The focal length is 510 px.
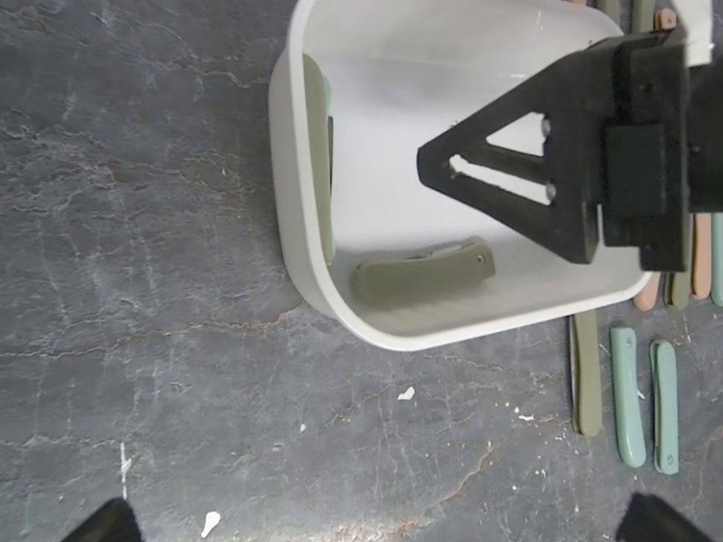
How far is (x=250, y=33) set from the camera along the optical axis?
257mm

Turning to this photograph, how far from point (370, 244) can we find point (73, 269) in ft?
0.47

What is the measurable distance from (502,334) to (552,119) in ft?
0.63

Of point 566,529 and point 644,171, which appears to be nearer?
point 644,171

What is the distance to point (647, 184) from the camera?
15.1 centimetres

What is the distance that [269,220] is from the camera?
0.853 ft

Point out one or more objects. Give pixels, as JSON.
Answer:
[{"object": "olive folded fruit knife", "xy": [312, 161]}, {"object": "white storage box", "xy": [446, 331]}]

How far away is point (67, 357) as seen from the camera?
21.8 centimetres

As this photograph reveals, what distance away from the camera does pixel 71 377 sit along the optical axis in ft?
0.72

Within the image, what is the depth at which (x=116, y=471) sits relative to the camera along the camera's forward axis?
0.23 m

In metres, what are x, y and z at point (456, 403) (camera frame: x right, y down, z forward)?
(0.058, 0.074, 0.315)

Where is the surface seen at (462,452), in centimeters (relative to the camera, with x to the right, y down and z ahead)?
(6.2, 10.1, 31.8)

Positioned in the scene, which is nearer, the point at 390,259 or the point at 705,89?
the point at 705,89

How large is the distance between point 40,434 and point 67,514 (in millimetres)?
32

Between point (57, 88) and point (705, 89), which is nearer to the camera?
point (705, 89)

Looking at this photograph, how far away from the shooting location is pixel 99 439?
0.732 ft

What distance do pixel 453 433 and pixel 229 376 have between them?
14.1 centimetres

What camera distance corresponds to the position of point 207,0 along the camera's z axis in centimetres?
24.6
